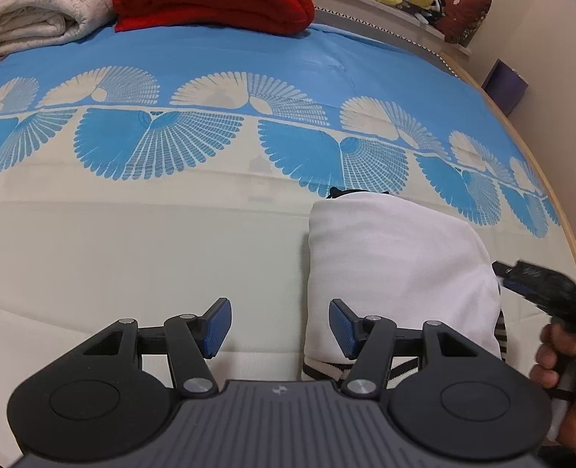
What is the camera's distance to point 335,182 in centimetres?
38.4

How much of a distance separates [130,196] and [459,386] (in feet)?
1.114

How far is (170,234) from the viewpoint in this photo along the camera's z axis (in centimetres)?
27.9

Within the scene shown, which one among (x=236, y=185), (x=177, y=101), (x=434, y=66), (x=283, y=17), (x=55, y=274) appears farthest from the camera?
(x=434, y=66)

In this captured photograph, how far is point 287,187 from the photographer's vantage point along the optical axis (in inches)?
13.98

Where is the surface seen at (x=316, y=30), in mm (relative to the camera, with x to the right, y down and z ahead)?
(98, -674, 734)

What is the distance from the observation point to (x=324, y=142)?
424mm

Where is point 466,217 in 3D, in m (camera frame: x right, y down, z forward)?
(0.324, -0.031, 0.429)

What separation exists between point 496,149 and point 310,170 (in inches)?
27.49

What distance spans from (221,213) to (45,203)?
0.238 meters

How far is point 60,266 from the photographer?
0.733ft

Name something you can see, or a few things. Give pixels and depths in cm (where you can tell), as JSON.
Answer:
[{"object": "red folded blanket", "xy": [215, 6], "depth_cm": 53.6}, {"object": "folded white garment", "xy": [394, 257]}, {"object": "bedsheet", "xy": [140, 250], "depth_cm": 26.1}, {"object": "white folded blanket", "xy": [39, 22]}]

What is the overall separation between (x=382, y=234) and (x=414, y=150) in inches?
14.38

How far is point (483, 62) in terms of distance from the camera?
3.208ft

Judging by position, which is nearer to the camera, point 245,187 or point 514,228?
point 245,187

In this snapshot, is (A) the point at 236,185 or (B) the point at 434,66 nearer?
(A) the point at 236,185

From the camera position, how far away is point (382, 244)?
0.678ft

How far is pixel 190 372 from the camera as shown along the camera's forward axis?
63mm
